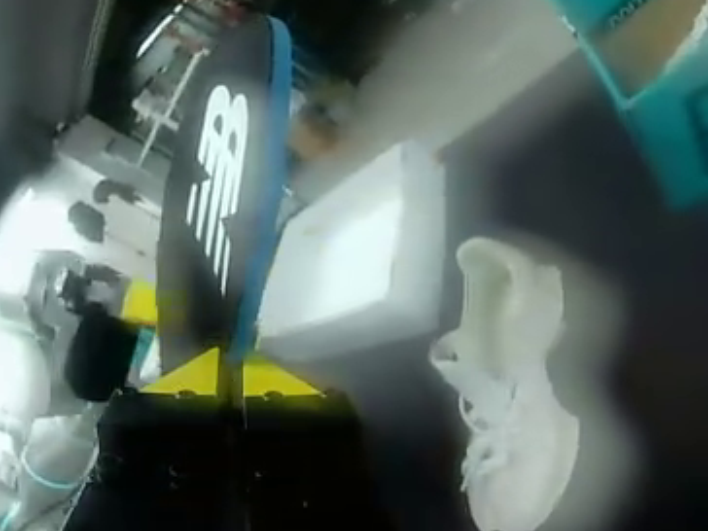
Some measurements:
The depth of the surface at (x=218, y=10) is 2.91 m.
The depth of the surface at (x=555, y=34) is 1.59 m.
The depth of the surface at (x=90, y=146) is 4.24 m.
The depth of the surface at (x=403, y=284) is 0.52 m.
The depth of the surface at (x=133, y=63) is 4.09 m.
